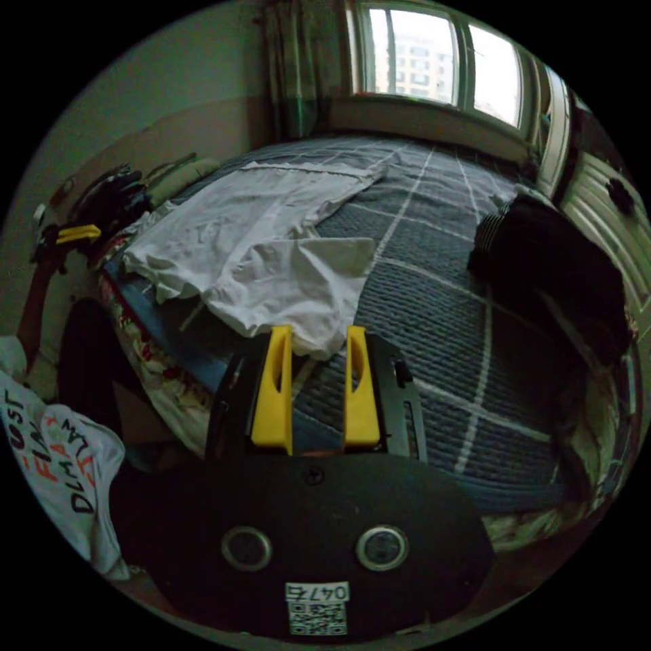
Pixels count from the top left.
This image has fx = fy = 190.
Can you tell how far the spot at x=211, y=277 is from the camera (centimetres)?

35.0 cm

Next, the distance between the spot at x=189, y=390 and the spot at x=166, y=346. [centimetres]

11.3 cm

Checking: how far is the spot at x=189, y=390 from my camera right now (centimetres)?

24.6 cm

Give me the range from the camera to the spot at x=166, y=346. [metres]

0.282 m

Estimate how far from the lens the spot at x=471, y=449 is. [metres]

0.176 m

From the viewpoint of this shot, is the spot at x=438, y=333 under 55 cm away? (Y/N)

Y

